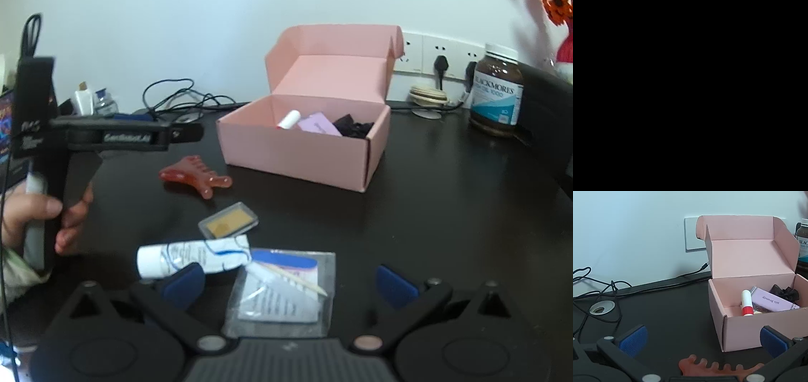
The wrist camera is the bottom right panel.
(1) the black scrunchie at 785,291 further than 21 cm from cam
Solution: Yes
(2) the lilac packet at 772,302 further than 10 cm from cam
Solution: Yes
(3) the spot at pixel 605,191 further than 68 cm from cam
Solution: No
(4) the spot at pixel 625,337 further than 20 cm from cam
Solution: No
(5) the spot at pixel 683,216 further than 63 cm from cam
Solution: No
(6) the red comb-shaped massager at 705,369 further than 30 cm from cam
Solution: No
